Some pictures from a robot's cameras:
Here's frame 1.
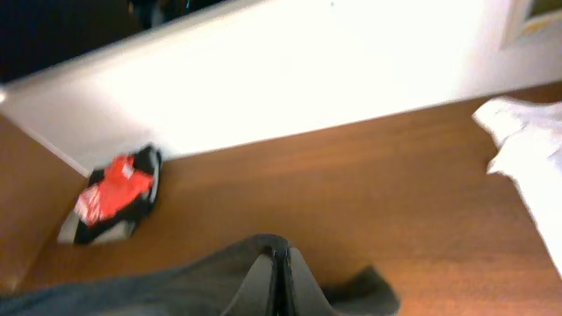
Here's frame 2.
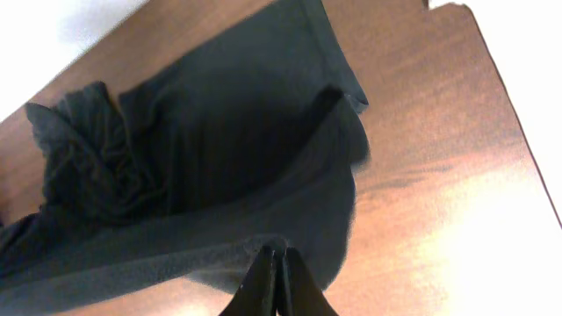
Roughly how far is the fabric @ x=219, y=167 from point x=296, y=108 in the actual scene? roughly 14.9 centimetres
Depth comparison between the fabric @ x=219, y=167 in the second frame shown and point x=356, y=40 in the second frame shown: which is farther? My answer is the fabric @ x=219, y=167 in the second frame shown.
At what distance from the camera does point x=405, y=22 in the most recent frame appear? About 34.8 centimetres from the camera.
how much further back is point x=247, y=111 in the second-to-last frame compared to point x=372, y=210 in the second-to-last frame Just about 20.1 centimetres.
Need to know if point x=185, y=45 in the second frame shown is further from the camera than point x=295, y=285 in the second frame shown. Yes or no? Yes.
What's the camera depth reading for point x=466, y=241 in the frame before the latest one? Depth: 52.5 centimetres.
